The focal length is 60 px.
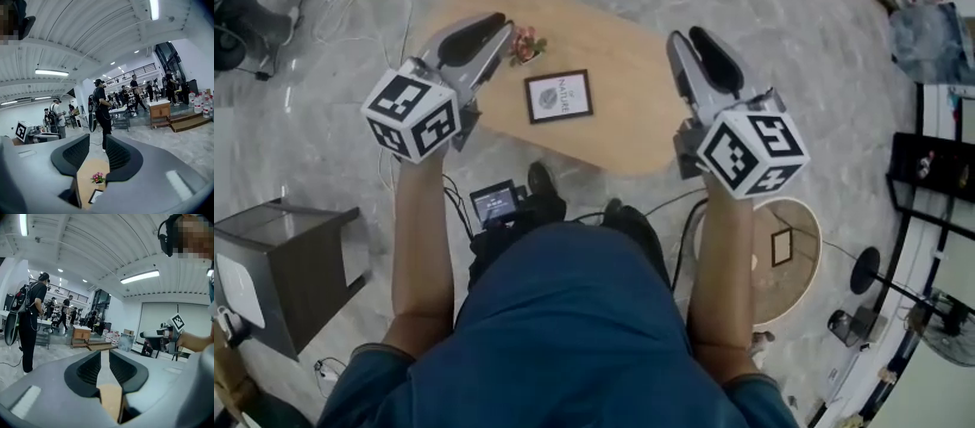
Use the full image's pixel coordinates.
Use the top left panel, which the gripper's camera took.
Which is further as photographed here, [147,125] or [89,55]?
[147,125]

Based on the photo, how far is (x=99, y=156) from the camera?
1284 mm

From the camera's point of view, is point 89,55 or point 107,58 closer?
point 89,55

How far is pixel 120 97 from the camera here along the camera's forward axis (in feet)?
9.511

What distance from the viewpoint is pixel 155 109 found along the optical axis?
1.643m

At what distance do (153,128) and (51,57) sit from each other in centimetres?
386.0

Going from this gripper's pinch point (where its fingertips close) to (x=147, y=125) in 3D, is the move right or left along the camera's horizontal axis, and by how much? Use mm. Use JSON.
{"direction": "right", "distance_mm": 1495}

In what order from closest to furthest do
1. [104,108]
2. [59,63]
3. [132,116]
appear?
1. [104,108]
2. [59,63]
3. [132,116]

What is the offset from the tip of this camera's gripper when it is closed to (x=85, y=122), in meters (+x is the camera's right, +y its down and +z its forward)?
(-1.115, 0.765, 3.035)

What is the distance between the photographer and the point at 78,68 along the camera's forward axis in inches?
92.33

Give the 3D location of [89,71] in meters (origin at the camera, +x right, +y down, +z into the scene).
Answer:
(-0.797, -1.736, 2.716)

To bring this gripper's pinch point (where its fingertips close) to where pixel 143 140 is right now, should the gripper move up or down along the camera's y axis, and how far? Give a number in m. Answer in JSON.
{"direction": "down", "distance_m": 0.810}

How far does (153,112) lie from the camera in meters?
1.680

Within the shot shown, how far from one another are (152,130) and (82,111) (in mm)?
3711

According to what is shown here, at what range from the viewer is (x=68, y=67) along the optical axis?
194.5cm

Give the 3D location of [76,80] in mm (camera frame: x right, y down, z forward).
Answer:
(-1738, -1567, 3241)

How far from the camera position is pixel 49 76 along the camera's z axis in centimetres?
192.7

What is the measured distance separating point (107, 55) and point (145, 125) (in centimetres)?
300.3

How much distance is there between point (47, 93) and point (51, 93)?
30.1 centimetres

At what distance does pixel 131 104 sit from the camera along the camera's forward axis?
2642 mm

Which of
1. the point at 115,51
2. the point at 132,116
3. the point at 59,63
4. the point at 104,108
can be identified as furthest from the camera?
the point at 132,116

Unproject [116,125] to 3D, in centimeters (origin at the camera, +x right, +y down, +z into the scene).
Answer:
(38.2, 73.7, 248.5)

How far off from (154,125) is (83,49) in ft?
10.516

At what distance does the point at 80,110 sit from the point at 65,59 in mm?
3066

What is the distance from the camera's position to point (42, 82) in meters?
1.835

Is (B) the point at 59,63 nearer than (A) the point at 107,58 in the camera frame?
Yes

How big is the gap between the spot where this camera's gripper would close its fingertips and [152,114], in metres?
2.103
